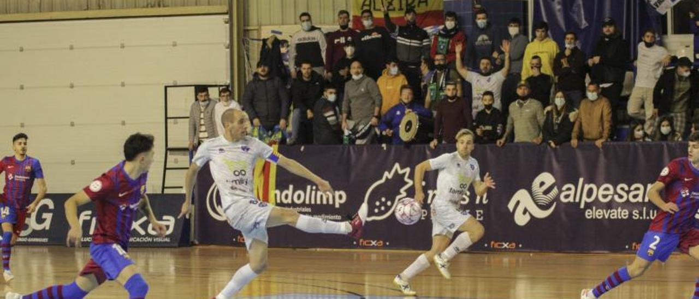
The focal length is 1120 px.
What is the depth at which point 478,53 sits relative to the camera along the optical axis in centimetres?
2497

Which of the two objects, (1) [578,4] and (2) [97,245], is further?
(1) [578,4]

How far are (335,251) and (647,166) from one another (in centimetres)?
697

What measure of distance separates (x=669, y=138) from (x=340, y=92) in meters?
7.26

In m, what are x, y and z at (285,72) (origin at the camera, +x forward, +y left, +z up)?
(27.52, 1.57, 1.89)

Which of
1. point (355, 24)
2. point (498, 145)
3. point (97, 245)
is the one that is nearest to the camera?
point (97, 245)

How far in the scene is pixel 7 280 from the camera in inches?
703

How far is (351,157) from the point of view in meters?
24.9

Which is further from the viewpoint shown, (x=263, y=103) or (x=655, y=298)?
(x=263, y=103)

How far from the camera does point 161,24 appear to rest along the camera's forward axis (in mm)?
30344

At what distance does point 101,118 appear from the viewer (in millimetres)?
31016

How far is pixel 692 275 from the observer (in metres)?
18.9

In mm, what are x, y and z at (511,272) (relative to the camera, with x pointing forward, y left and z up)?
(19562, -2826, -2142)

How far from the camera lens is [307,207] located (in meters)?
25.0

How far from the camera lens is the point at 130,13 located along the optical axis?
30.5 metres

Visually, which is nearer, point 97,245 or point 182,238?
point 97,245

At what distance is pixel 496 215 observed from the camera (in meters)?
23.5

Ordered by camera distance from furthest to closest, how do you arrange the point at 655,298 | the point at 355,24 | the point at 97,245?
the point at 355,24 → the point at 655,298 → the point at 97,245

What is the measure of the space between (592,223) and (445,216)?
22.5 feet

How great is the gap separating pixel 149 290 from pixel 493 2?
11862 millimetres

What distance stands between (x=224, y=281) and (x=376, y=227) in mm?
6726

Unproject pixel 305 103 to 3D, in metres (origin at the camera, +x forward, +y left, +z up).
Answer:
(25.39, 0.99, 1.03)

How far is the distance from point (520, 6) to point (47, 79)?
1371 centimetres
